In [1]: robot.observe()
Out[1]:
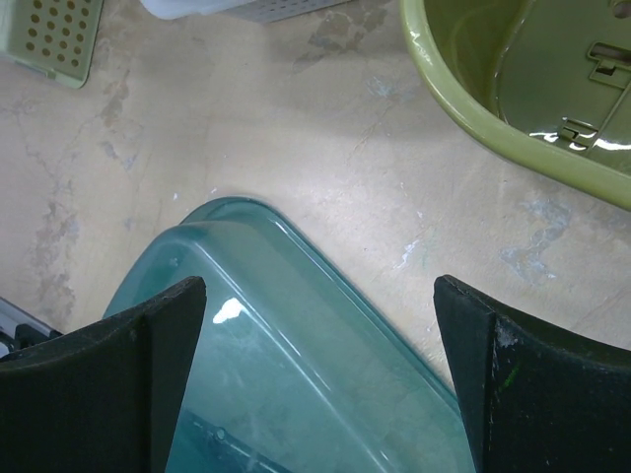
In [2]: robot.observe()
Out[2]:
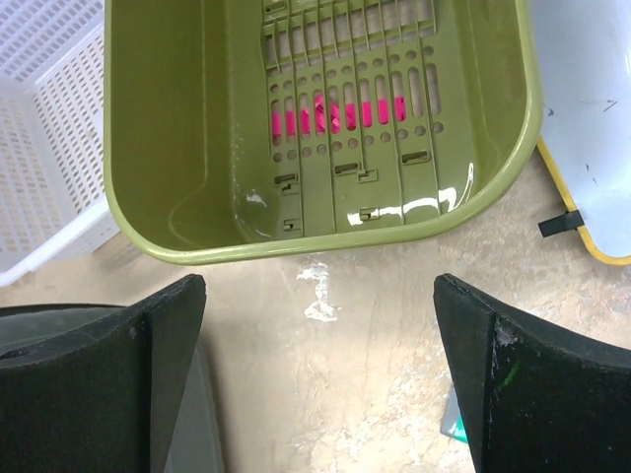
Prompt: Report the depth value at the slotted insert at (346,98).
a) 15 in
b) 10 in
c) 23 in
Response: a

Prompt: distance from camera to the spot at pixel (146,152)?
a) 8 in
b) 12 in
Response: b

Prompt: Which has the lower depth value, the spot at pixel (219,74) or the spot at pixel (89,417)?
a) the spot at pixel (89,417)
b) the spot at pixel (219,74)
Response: a

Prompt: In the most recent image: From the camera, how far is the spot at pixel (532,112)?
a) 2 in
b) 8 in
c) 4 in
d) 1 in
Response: b

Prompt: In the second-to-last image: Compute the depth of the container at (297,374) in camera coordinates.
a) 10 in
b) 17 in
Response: a

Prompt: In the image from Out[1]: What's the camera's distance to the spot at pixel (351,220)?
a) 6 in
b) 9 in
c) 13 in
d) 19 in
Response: c

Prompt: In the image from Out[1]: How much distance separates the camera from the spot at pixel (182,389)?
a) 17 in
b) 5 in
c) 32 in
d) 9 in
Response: b

